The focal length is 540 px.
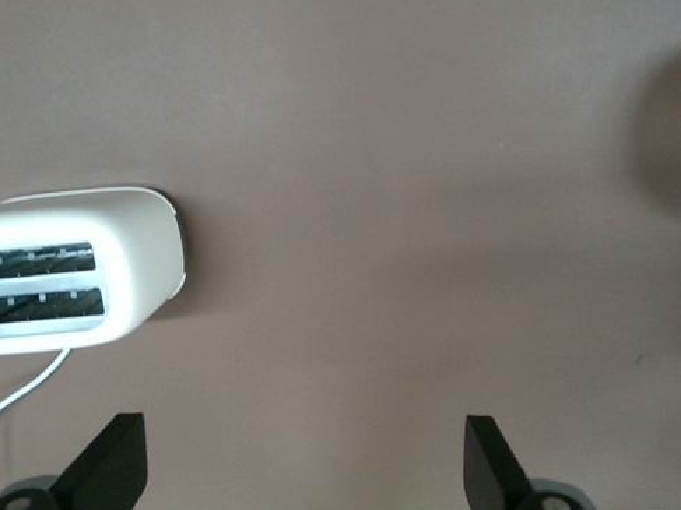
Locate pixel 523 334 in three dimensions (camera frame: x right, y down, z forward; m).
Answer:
(0.221, 0.096, 0.655)

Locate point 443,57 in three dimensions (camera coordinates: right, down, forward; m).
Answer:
(0.113, -0.215, 0.584)

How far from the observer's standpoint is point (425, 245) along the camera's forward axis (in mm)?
631

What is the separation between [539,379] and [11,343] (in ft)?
1.889

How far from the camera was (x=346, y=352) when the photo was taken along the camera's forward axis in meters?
0.661

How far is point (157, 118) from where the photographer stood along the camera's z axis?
23.61 inches

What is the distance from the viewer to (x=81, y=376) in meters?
0.670

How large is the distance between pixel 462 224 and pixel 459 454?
297mm

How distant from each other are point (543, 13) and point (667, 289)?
1.156 ft

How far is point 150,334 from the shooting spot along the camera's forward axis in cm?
65.7

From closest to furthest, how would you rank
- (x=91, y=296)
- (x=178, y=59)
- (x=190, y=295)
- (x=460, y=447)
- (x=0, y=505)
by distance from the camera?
(x=0, y=505), (x=91, y=296), (x=178, y=59), (x=190, y=295), (x=460, y=447)

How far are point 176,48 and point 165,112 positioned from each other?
0.231ft

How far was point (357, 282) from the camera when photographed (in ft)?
2.105

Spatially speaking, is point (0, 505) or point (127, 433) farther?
point (127, 433)

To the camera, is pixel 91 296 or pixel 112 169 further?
pixel 112 169

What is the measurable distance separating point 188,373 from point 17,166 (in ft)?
1.023

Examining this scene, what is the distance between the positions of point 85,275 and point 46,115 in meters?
0.235

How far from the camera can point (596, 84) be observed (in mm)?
590

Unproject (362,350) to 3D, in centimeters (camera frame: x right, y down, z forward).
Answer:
(2.7, 11.5, 66.0)

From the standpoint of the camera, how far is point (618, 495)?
70.5 cm

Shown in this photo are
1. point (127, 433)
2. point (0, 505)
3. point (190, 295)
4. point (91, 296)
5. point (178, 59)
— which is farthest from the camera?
point (190, 295)

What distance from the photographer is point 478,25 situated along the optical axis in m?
0.577

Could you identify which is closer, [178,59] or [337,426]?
[178,59]
